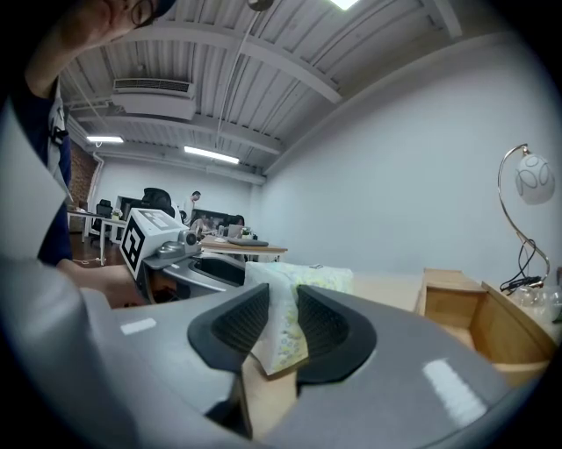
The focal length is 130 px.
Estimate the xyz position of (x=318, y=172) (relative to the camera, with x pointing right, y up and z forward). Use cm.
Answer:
(51.8, 73.3, 181.8)

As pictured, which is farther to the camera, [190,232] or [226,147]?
[226,147]

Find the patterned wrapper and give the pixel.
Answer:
[290, 302]

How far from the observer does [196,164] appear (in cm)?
310.1

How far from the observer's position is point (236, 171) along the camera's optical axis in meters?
3.527

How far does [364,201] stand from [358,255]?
1.791ft

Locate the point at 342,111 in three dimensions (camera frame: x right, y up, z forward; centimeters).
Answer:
(80.6, 151.0, 139.8)

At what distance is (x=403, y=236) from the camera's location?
844mm

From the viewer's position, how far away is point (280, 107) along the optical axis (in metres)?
1.844

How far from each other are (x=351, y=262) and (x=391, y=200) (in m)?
0.716

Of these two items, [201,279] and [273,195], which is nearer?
[201,279]

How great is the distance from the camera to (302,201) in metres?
2.107

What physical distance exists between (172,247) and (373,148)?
1.615m

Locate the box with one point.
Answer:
(474, 317)

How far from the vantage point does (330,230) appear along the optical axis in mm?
1554

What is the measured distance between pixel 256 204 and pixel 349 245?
122.50 inches

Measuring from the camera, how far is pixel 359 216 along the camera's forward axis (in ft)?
4.037

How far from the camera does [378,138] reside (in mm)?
1012

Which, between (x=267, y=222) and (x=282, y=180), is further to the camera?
(x=267, y=222)
